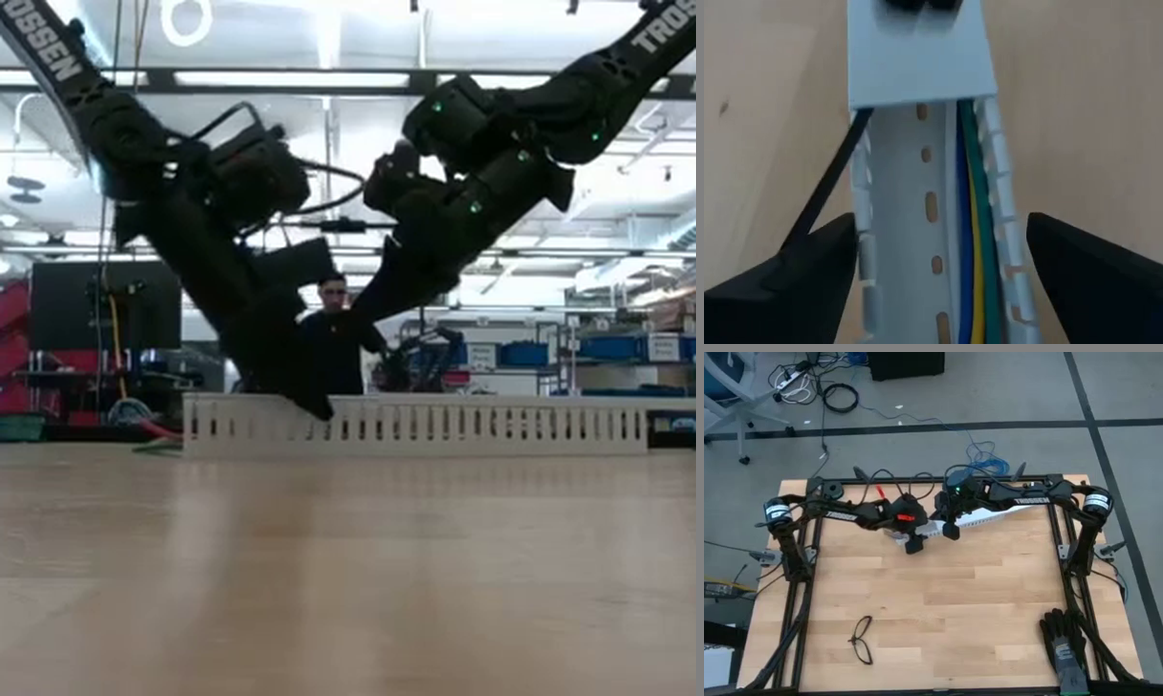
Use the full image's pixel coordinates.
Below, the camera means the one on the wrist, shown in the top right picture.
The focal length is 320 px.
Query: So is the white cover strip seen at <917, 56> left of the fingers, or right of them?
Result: That's left.
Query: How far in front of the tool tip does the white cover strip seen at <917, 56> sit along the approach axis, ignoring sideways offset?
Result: About 1.9 cm.
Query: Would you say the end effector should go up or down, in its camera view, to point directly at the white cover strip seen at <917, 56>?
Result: Up, toward the white cover strip seen at <917, 56>.
